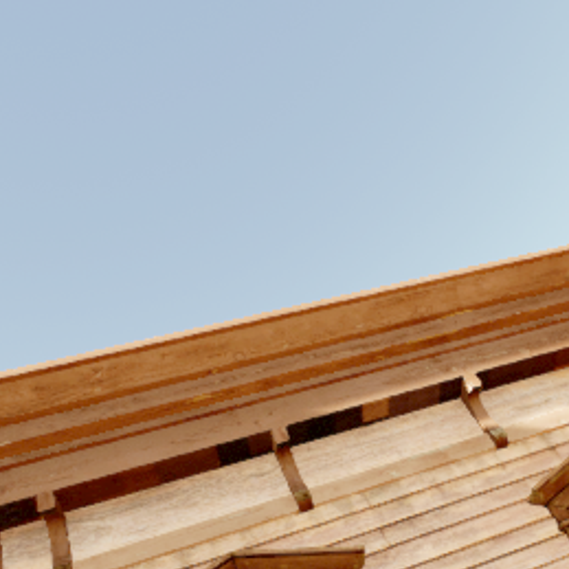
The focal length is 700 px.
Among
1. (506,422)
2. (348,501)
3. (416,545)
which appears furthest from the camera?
(506,422)

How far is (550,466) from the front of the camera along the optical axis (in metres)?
4.33

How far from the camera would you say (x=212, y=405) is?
4707mm

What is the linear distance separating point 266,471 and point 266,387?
57cm

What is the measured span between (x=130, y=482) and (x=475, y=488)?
7.09ft

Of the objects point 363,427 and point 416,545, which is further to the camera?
point 363,427

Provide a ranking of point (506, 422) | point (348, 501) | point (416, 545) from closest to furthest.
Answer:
1. point (416, 545)
2. point (348, 501)
3. point (506, 422)

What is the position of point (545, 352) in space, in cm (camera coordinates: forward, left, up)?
(495, -192, -49)

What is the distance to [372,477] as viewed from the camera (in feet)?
14.3

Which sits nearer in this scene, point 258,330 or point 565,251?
point 258,330

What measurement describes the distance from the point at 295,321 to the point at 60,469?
1741 millimetres

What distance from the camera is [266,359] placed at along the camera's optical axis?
15.9ft

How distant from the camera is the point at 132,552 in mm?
4078

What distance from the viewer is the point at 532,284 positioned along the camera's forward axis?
17.2ft

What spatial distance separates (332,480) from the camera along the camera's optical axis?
4418 mm

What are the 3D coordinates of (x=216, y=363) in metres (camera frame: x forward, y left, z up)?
(4.77, 0.42, -0.55)

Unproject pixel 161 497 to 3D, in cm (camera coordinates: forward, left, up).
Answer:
(443, 76, -135)

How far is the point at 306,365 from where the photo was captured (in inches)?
189

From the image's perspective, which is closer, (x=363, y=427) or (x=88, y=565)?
(x=88, y=565)

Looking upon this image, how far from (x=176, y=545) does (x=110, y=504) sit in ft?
1.87

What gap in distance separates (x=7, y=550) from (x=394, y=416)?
252 centimetres

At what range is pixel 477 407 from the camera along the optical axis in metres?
4.77

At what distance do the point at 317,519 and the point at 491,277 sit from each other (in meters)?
2.28
